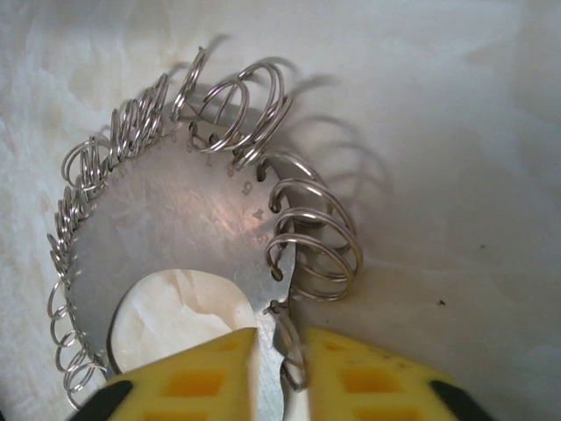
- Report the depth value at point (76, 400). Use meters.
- The camera is 0.21 m from point (76, 400).
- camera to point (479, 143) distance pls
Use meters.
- Roughly 0.06 m.
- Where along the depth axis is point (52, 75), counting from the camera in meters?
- Approximately 0.18 m.
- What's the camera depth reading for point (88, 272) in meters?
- The depth is 0.17 m.
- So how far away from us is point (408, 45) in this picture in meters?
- Maybe 0.07 m.
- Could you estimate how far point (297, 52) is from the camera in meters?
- I'd estimate 0.09 m.
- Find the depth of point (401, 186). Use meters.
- Depth: 0.07 m.
